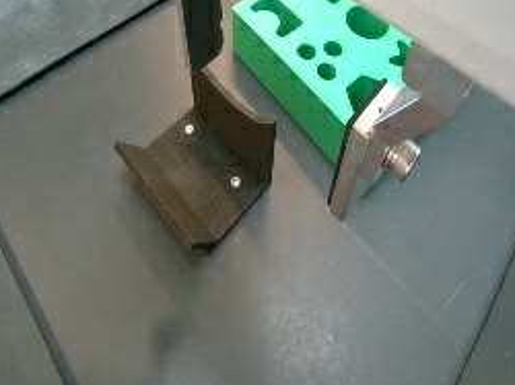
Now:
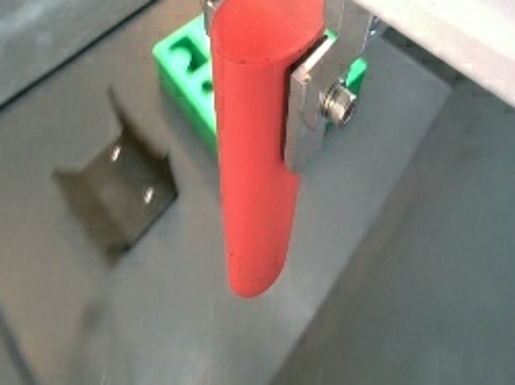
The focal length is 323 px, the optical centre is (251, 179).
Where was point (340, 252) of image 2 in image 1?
[488, 267]
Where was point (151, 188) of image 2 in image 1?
[237, 174]
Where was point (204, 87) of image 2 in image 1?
[302, 51]
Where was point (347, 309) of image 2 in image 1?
out of view
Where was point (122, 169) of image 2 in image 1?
[198, 150]
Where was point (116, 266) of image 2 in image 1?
[196, 271]
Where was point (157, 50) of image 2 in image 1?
[238, 10]
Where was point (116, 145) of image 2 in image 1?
[188, 120]
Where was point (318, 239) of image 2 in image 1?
[455, 249]
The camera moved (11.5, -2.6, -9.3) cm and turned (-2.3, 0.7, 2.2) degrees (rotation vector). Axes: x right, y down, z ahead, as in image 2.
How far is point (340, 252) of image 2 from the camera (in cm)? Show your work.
Match in image 1: (488, 267)
Lens distortion: small, but non-square pixels can throw off triangulation
Estimated depth ≈ 40.7 cm
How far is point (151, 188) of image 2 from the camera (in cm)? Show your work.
Match in image 1: (237, 174)
Lens distortion: small
Corrected for the turn = (237, 174) rotated by (2.3, -0.7, -2.2) degrees = (233, 162)
Disparity in x = 233 − 151 = 82 px
Pixels from centre = 233 − 251 = -18 px
Depth = (focal length × move right − pixels from centre × move ahead) / disparity = (323 × 11.5 − (-18) × (-9.3)) / 82 = (3714.5 − 167.4) / 82 = 3547.1 / 82 = 43.3 cm
